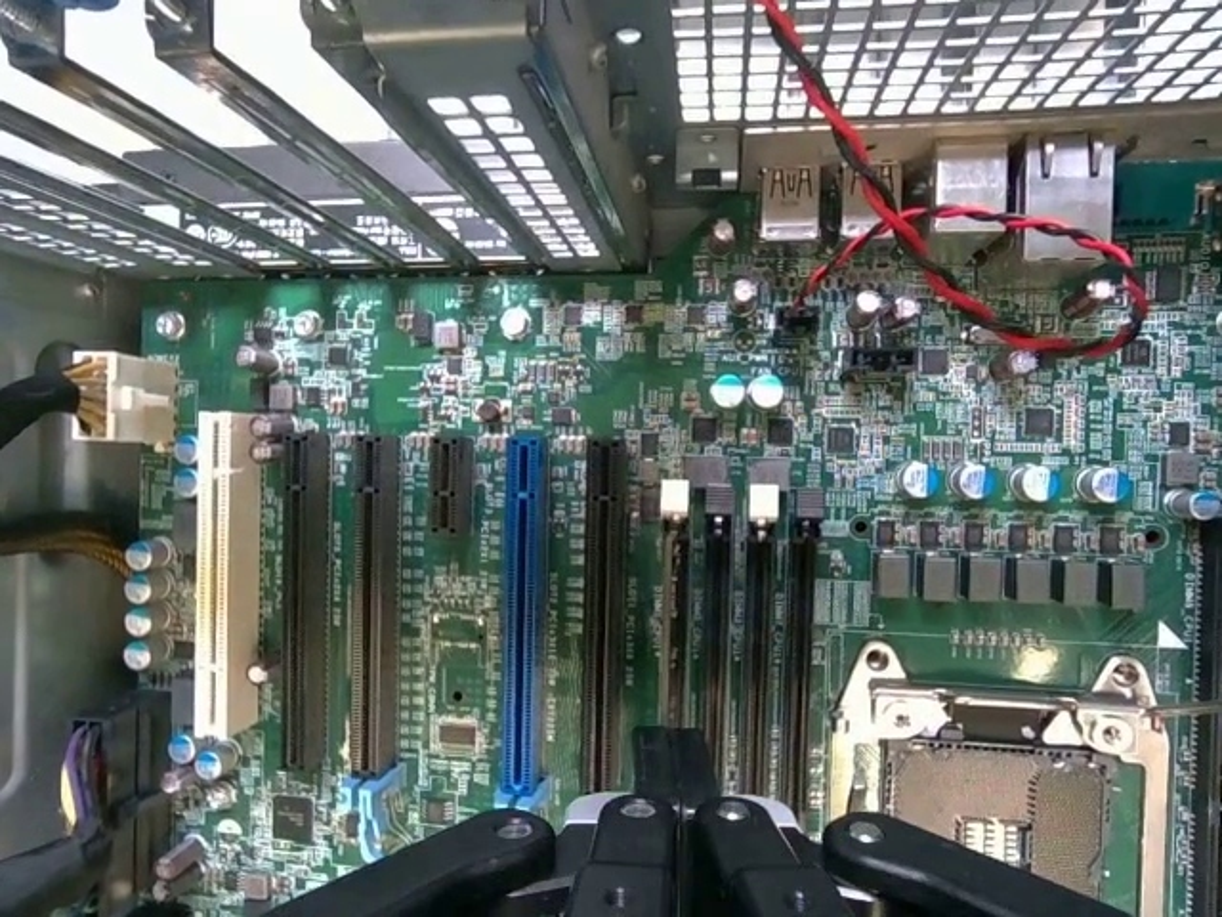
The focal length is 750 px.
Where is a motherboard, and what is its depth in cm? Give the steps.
Position in the image: (493, 524)
Endpoints: (170, 540), (1201, 540)
Size in pixels = 1201 - 170 = 1031 px
Real size: about 26.4 cm
Depth = focal length * real size / size in pixels = 750 * 26.4 / 1031 = 19.2 cm
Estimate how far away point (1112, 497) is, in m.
0.169
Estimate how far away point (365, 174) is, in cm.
13.2
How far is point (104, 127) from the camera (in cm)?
11.6
